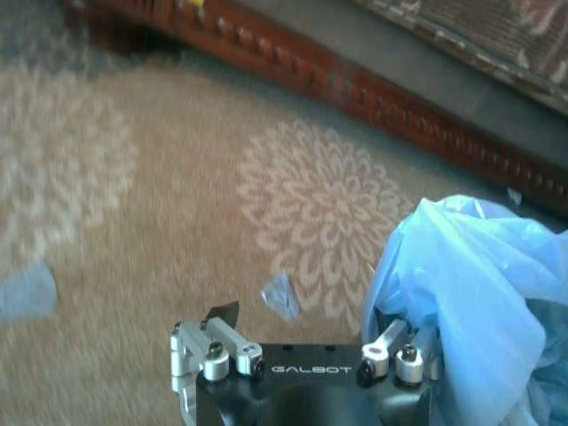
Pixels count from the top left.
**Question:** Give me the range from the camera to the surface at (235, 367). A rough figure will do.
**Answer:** 13 cm

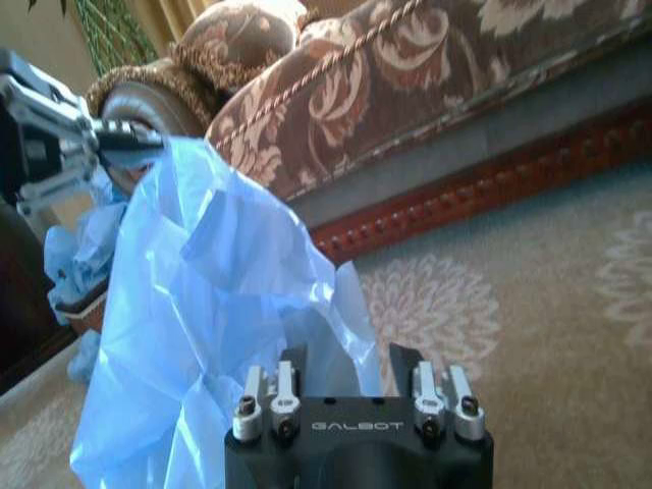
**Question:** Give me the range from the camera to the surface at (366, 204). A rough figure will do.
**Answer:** 81 cm

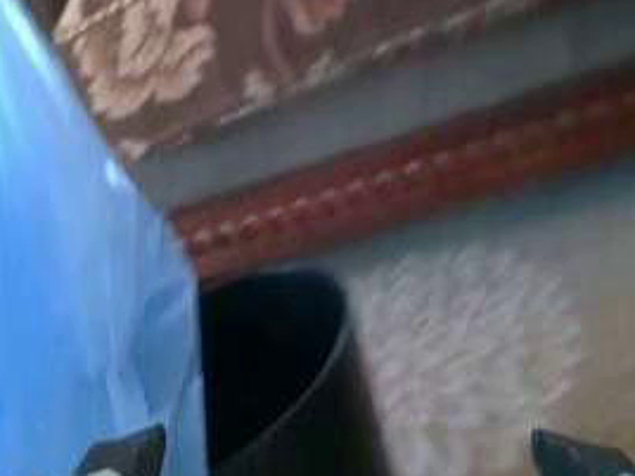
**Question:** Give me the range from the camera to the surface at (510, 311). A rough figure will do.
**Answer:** 96 cm

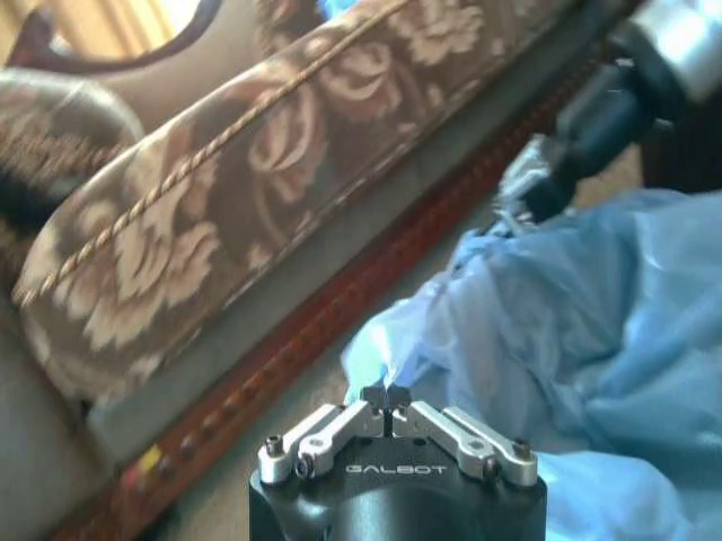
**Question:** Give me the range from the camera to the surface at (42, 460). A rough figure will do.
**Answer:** 51 cm

